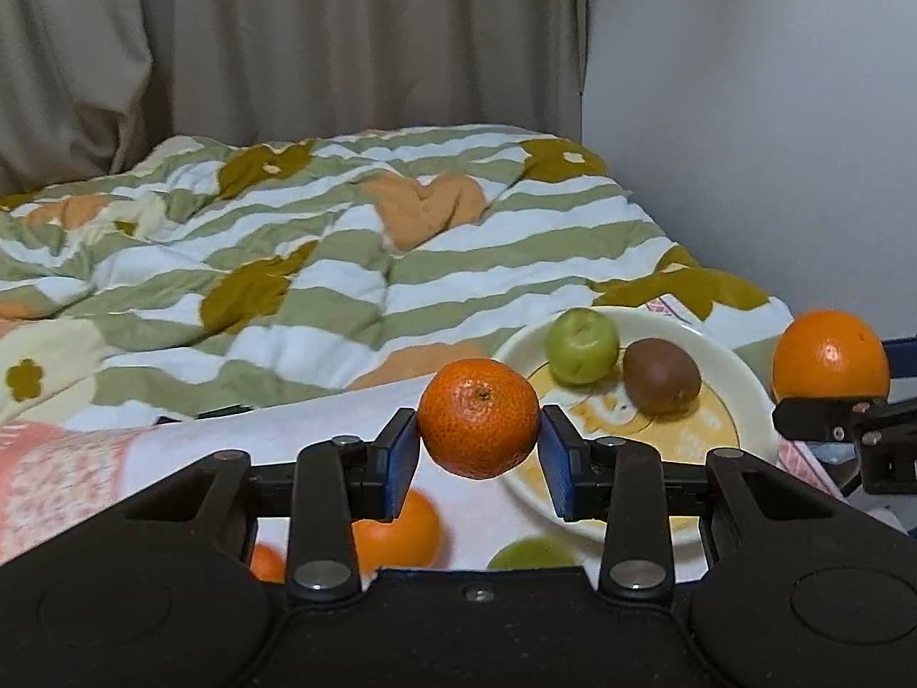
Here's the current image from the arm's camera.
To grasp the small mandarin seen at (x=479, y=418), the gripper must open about 3.3 cm.
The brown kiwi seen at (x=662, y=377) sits 34.1 cm from the camera.
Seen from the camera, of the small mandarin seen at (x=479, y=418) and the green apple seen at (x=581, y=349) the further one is the green apple.
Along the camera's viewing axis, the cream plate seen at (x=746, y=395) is 34.4 cm out.
